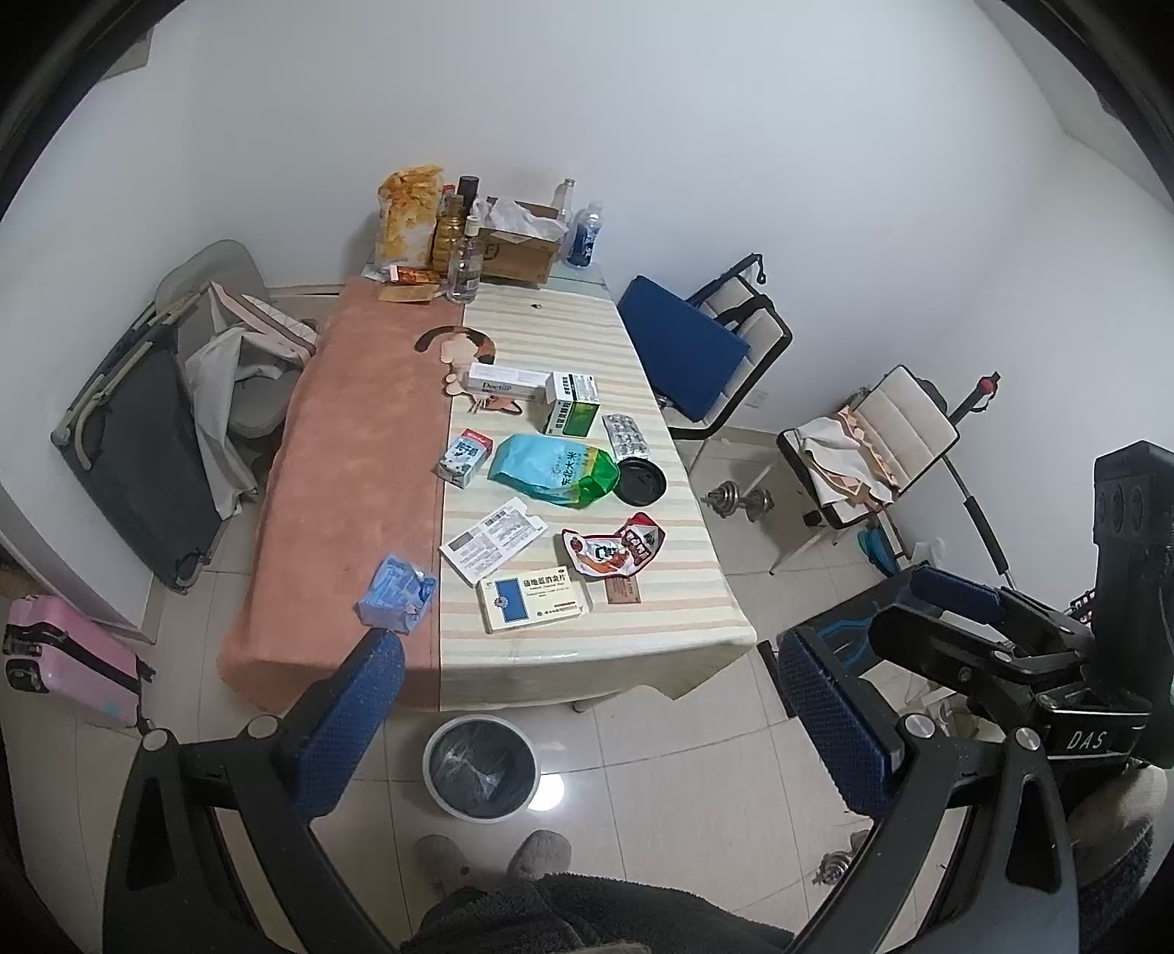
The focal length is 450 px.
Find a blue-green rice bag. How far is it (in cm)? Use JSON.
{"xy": [555, 470], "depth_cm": 69.7}
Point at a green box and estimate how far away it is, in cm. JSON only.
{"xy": [573, 404], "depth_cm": 73.7}
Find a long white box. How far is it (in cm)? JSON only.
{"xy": [507, 382], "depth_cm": 80.8}
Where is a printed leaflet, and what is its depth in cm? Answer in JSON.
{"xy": [489, 539], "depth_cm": 62.5}
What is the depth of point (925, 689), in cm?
159.6
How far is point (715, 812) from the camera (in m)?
1.11
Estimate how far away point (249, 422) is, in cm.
93.6
